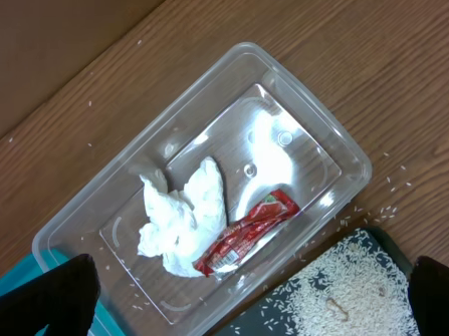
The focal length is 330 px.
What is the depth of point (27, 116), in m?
0.463
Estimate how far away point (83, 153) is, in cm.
44.8
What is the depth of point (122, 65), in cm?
45.3
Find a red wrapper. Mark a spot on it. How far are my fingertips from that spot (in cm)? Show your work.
Where the fingertips would meet: pixel (251, 273), depth ~ 9.5 cm
Red wrapper: pixel (276, 209), depth ~ 38.7 cm
Forward = object depth - fingertip depth = 38.7 - 9.5 = 29.2 cm
Right of the fingertips ~ 2.9 cm
Down from the fingertips ~ 3.1 cm
Distance = sqrt(forward**2 + right**2 + down**2) = sqrt(29.2**2 + 2.9**2 + 3.1**2) = 29.5 cm
